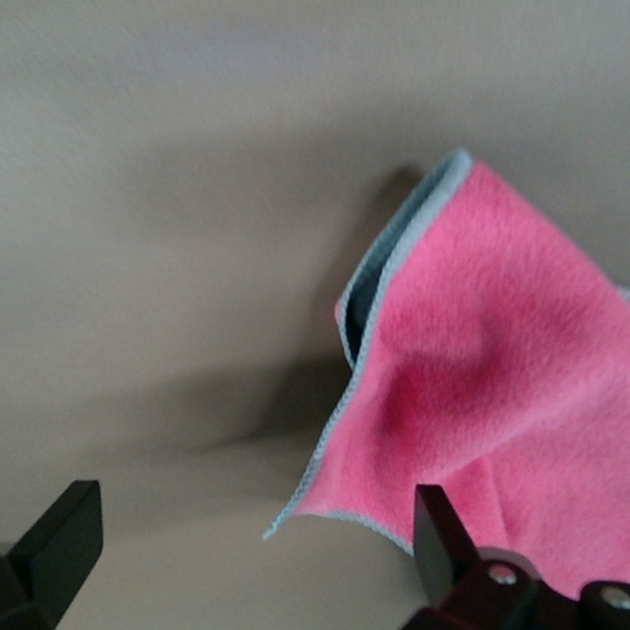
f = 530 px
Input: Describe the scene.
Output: A pink cloth with light blue stitched edging is bunched up on the right, in front of a plain greyish-beige surface. Two black gripper fingers show at the bottom of the view, and soft shadows fall to the left of the cloth.
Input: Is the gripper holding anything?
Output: The gripper's jaws are open with nothing held between them, though the right one overlaps the pink cloth in view and may be touching it.
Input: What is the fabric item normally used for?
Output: It is normally used for wiping, cleaning or drying things.
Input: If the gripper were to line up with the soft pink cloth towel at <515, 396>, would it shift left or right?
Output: From what I can see, right.
